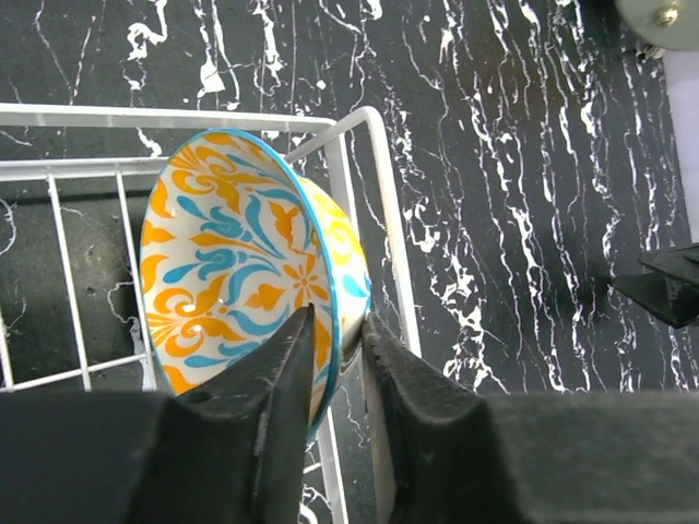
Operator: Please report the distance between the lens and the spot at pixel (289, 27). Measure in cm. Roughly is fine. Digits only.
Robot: 30
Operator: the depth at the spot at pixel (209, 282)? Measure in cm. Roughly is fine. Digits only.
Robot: 21
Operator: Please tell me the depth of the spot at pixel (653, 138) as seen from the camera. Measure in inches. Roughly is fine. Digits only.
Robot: 23
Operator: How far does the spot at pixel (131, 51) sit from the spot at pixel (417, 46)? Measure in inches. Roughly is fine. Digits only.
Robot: 9
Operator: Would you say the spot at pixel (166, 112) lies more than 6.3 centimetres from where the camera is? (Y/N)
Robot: Y.
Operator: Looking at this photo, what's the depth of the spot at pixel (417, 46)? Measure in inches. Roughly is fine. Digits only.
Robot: 14
